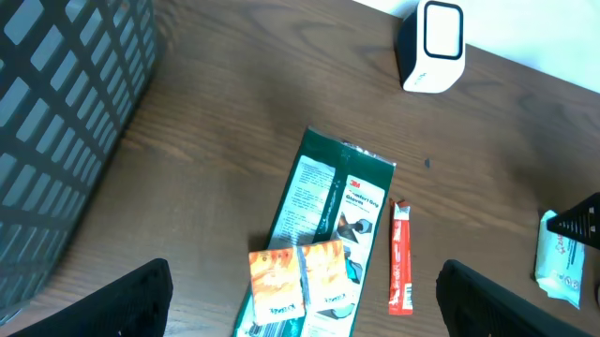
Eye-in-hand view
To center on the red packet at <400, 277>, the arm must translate right.
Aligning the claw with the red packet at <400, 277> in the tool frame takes 12.9 cm right and 23.2 cm down.
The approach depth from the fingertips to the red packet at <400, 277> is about 22.5 cm.
